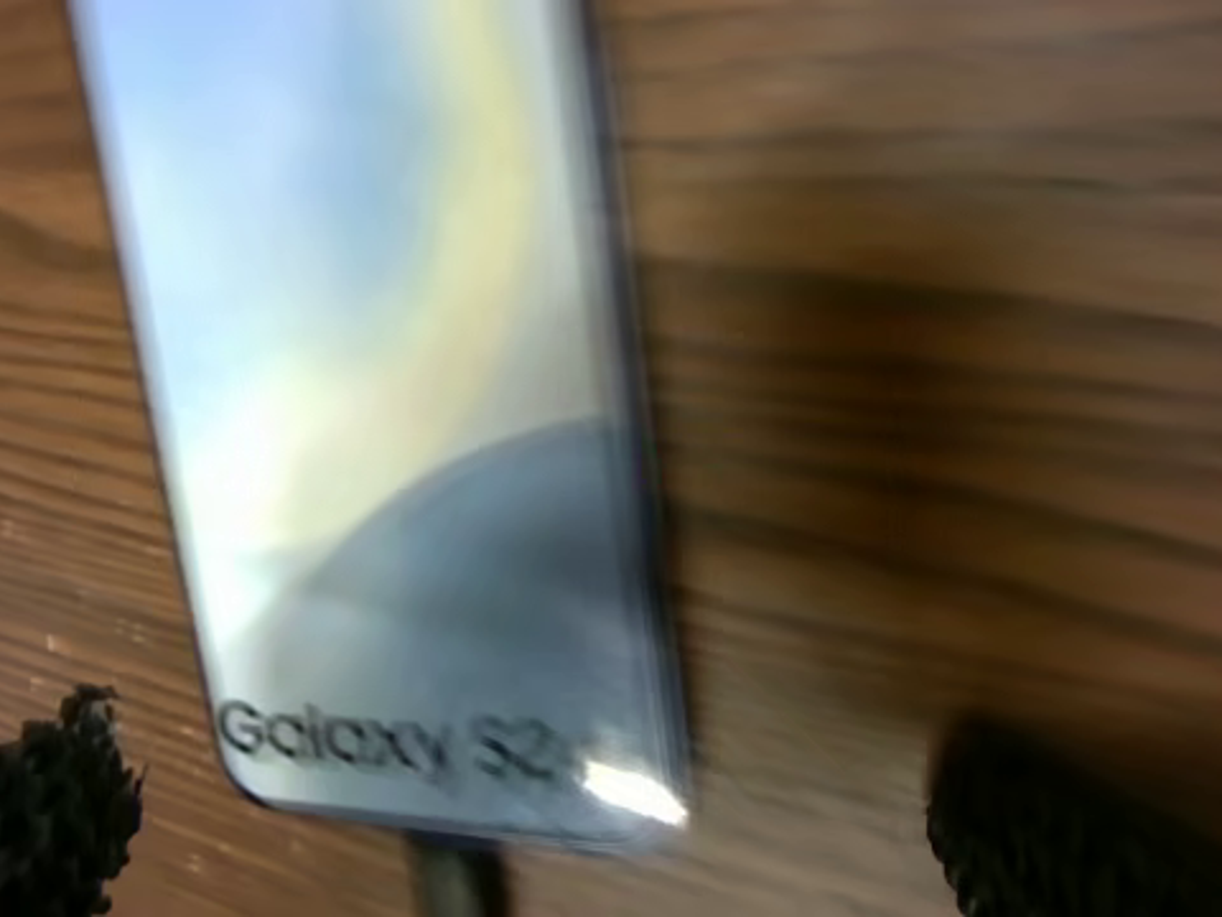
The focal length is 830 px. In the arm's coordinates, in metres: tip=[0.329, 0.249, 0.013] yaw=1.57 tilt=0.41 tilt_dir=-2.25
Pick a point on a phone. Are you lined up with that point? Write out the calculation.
Phone: pixel (352, 141)
Going straight down, the gripper lands at: (590, 698)
Offset right in the image ≈ -0.033 m
Offset up in the image ≈ 0.071 m
Image right, in the arm's axes = (cos(yaw), sin(yaw)) = (cos(1.57), sin(1.57)) = (0.001, 1.000)
Image up, in the arm's axes = (-sin(yaw), cos(yaw)) = (-1.000, 0.001)
Move = offset right × image right + offset up × image up = -0.033 × (0.001, 1.000) + 0.071 × (-1.000, 0.001) = (-0.071, -0.033) m
Goal = tip + move = (0.329, 0.249) + (-0.071, -0.033) = (0.258, 0.216) m
Distance to move = √((-0.071)² + (-0.033)²) = 0.078 m
Lined up (within 0.02 m)? 0.078 ≥ 0.02, so no
